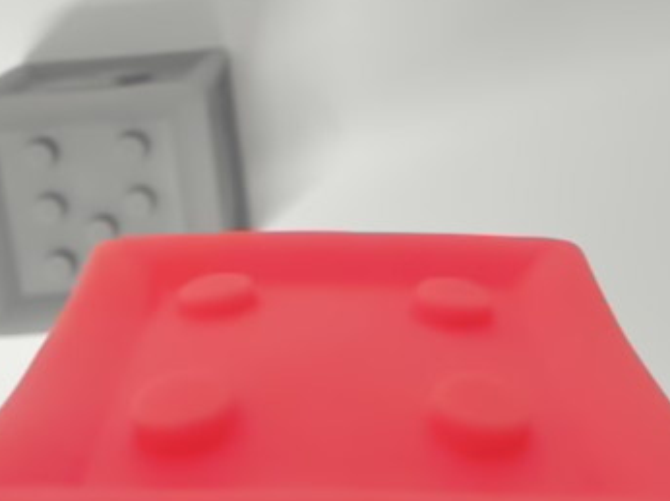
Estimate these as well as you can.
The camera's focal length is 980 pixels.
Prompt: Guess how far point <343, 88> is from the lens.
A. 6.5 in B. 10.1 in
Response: B. 10.1 in

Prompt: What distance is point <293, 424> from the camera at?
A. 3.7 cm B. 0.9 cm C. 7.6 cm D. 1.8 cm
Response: C. 7.6 cm

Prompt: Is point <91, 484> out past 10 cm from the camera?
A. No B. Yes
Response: A. No

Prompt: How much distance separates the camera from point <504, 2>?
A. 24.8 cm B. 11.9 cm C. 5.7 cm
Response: A. 24.8 cm

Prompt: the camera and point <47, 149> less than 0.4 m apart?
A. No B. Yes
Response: B. Yes

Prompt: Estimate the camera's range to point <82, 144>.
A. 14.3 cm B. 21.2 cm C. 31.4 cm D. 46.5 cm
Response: B. 21.2 cm

